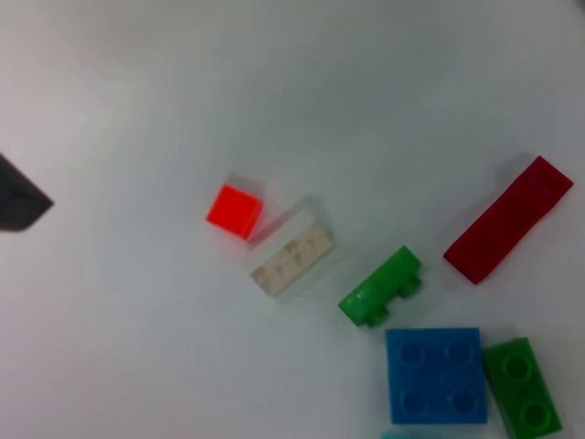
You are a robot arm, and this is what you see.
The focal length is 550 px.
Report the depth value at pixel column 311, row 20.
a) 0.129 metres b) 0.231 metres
b) 0.231 metres
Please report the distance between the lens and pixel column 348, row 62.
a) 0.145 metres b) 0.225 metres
b) 0.225 metres
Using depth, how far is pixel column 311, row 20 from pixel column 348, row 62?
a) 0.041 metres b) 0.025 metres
b) 0.025 metres
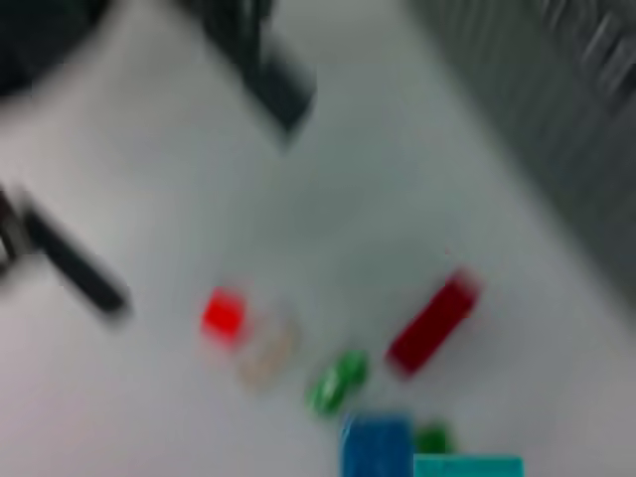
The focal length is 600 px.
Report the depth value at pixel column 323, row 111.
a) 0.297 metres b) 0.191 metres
a) 0.297 metres
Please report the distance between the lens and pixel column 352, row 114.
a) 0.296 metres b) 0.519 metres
a) 0.296 metres
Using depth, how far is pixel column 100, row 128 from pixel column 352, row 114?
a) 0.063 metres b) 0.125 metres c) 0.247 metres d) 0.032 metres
b) 0.125 metres
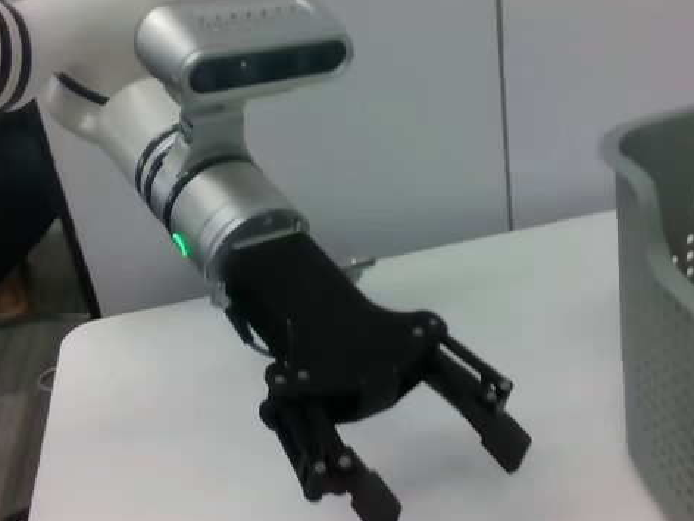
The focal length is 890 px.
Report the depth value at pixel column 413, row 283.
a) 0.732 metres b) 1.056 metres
a) 0.732 metres
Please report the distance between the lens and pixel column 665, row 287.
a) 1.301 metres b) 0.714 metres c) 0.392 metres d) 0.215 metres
c) 0.392 metres
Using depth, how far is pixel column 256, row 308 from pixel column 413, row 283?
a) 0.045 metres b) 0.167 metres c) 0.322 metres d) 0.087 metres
c) 0.322 metres
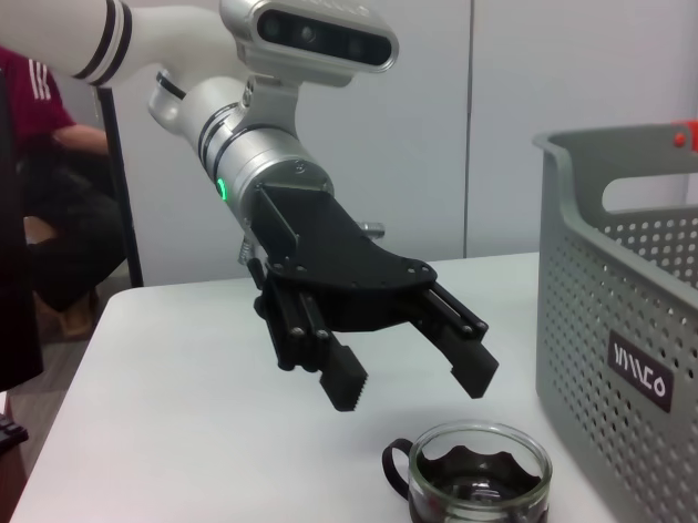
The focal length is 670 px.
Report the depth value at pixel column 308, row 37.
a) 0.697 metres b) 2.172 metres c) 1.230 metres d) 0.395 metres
d) 0.395 metres
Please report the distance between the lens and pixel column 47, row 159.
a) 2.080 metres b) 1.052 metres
a) 2.080 metres
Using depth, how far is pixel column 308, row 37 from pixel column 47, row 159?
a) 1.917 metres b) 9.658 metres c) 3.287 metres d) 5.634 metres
a) 1.917 metres
